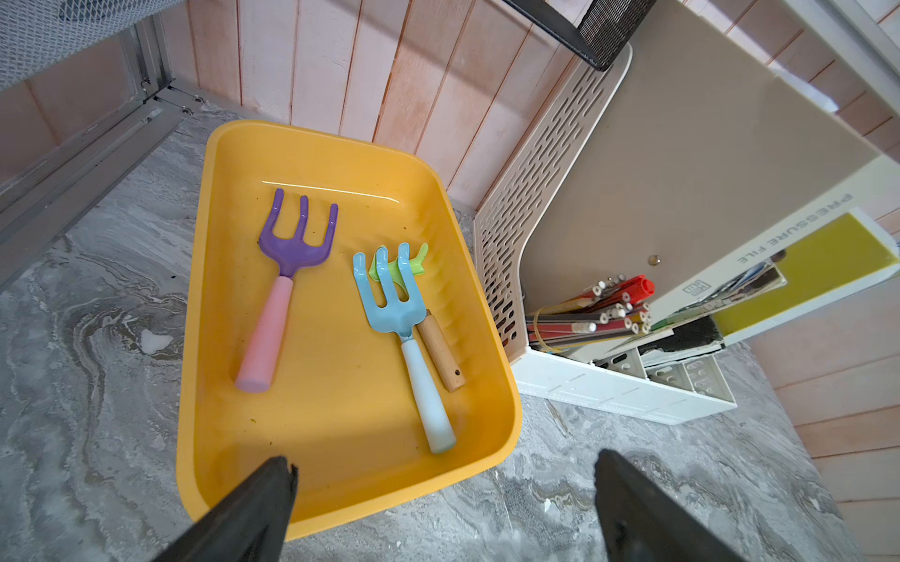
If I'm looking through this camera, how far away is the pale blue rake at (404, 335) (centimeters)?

Approx. 32.8 cm

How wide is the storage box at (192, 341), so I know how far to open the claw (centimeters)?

Approx. 24.4 cm

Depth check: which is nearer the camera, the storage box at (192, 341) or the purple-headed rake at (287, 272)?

The storage box

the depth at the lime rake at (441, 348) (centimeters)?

Approx. 33.0 cm

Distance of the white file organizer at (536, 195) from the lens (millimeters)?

Approx. 356 mm

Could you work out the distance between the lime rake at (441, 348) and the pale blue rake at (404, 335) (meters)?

Approx. 0.040 m

